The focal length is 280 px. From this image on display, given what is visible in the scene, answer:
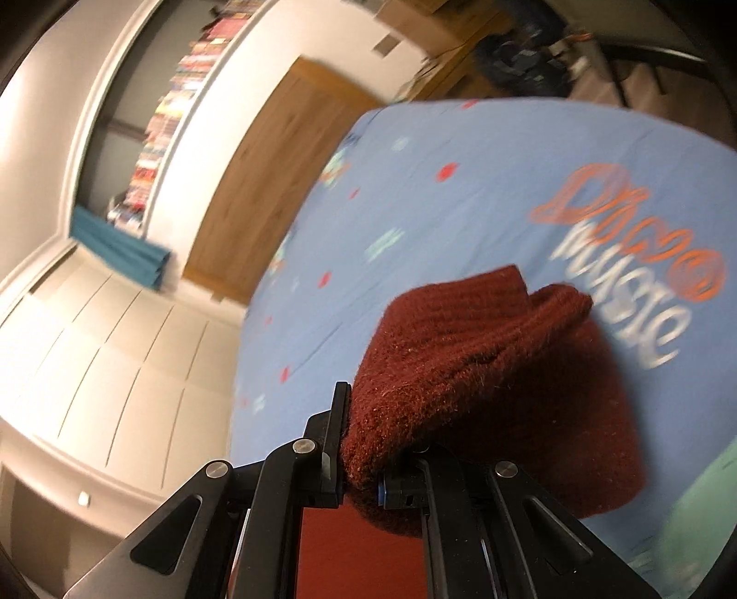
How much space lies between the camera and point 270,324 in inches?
40.54

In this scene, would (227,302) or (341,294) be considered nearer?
(341,294)

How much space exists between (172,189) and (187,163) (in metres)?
0.206

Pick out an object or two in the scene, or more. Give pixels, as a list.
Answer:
- ribbed cuff (479, 349)

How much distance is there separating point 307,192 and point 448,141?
1180 millimetres

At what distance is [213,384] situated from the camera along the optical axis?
62.87 inches

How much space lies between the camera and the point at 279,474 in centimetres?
6.4

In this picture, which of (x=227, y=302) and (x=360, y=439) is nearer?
(x=360, y=439)

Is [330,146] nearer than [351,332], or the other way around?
[351,332]

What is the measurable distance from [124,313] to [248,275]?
98.7 centimetres

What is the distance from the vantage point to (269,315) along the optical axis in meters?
1.106

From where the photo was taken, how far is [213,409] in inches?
57.33

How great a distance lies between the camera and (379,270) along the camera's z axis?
519 mm

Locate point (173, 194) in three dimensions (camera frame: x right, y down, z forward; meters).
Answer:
(-1.246, -0.793, 1.430)

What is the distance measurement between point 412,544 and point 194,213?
77.84 inches

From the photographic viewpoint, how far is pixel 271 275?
1.473 meters

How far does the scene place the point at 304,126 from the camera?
128.0 cm

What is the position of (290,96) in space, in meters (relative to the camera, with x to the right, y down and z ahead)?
(-0.394, -1.175, 1.158)
